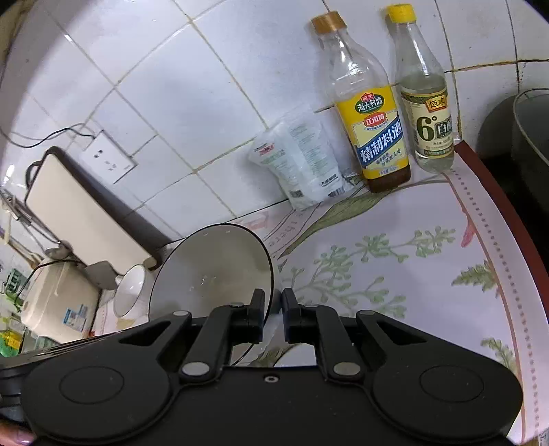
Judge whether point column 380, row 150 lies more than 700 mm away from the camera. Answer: No
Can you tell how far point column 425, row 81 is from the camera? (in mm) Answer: 222
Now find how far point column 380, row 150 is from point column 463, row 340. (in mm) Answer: 253
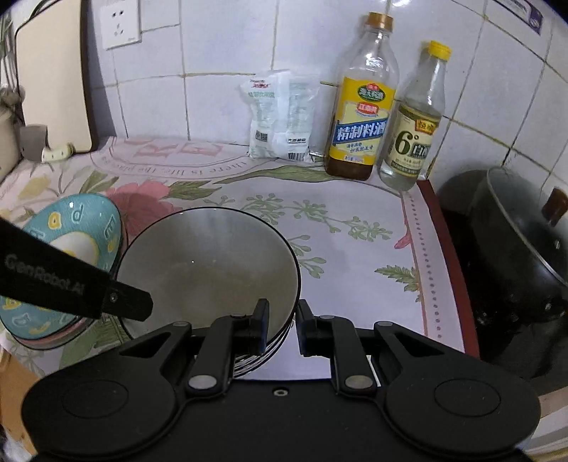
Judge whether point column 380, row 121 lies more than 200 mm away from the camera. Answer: Yes
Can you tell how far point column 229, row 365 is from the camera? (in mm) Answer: 68
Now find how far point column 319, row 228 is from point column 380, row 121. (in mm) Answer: 176
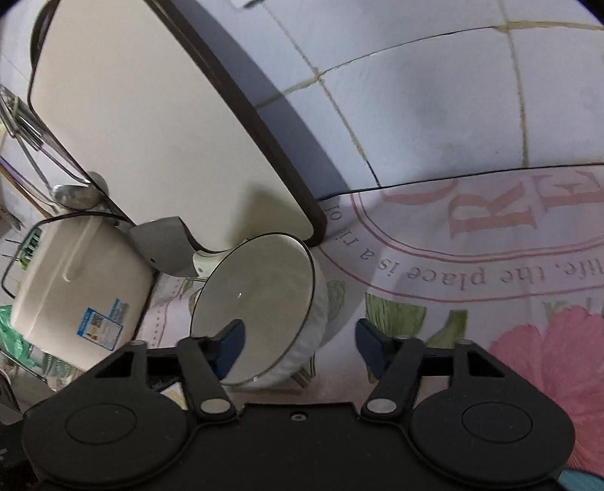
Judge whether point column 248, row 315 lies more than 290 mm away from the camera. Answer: No
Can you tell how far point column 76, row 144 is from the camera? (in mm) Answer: 265
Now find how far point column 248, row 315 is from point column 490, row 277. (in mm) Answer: 169
